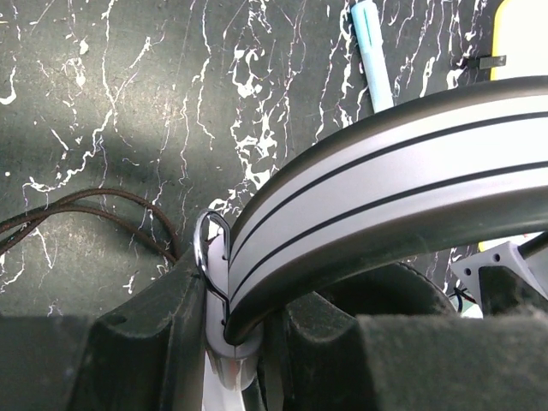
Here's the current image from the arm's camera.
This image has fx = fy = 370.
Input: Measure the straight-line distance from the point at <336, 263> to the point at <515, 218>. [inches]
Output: 1.2
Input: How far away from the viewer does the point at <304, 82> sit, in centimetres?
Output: 36.1
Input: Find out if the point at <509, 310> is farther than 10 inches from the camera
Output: no
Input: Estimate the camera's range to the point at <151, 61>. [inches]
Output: 10.8
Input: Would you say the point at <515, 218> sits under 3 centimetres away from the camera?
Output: no
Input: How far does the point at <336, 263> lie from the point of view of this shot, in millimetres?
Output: 73
